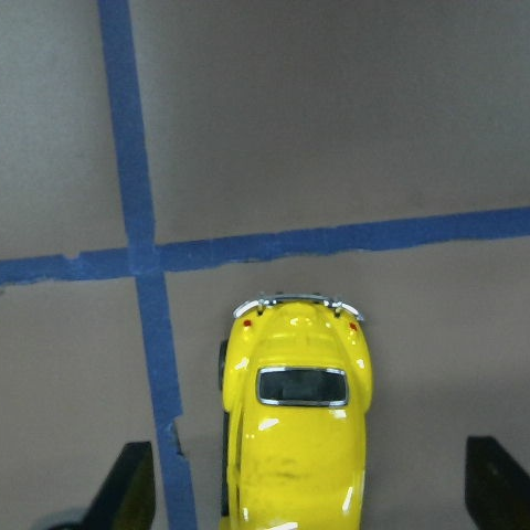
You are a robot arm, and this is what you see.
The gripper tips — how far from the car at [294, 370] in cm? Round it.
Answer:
Roughly 3cm.
